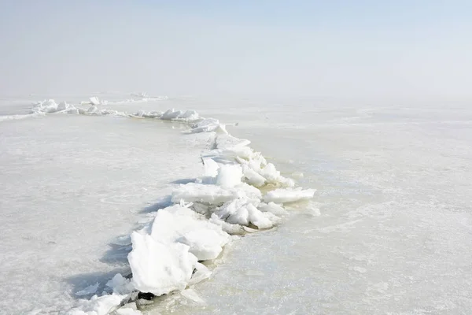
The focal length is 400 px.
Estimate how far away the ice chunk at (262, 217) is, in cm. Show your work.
Endpoints: (246, 206), (276, 222)
Actual span ≈ 34.3 cm
Span in the image = √((276 − 246)² + (222 − 206)²) = 34 px
Depth = focal length × actual span ÷ span in the image = 400 × 34.3 ÷ 34 = 403.5 cm
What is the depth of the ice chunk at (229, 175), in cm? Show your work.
Endpoints: (216, 176), (242, 175)
Actual span ≈ 32.6 cm
Span in the image = √((242 − 216)² + (176 − 175)²) = 26 px
Depth = focal length × actual span ÷ span in the image = 400 × 32.6 ÷ 26 = 501.5 cm
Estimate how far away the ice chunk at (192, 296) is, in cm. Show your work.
Endpoints: (182, 290), (204, 302)
Actual span ≈ 16.8 cm
Span in the image = √((204 − 182)² + (302 − 290)²) = 25 px
Depth = focal length × actual span ÷ span in the image = 400 × 16.8 ÷ 25 = 268.8 cm
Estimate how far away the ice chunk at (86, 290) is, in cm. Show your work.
Endpoints: (75, 294), (99, 284)
Actual span ≈ 17.0 cm
Span in the image = √((99 − 75)² + (294 − 284)²) = 26 px
Depth = focal length × actual span ÷ span in the image = 400 × 17.0 ÷ 26 = 261.5 cm
